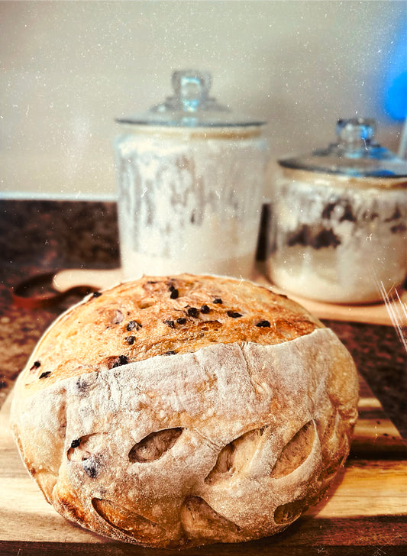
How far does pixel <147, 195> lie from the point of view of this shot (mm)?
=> 737 millimetres.
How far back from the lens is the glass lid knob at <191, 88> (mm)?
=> 650 millimetres.
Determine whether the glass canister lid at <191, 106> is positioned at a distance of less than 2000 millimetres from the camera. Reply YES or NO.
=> YES.
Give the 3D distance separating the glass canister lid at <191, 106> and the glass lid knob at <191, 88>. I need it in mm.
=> 38 millimetres.
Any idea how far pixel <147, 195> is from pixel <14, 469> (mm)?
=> 350 millimetres.
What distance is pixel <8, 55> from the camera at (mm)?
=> 587 millimetres.
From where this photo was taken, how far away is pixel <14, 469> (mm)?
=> 676 millimetres.
